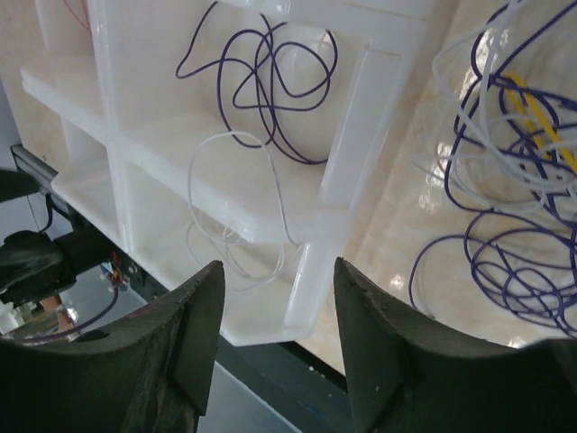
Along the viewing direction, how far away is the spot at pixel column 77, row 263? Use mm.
approx. 498 mm
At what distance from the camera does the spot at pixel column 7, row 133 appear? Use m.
approx. 0.647 m
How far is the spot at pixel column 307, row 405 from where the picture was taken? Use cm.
approx. 39.1 cm
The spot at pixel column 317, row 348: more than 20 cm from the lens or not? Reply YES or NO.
YES
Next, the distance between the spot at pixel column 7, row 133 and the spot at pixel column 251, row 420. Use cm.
approx. 66.2 cm
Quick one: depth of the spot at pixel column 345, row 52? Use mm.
approx. 206 mm
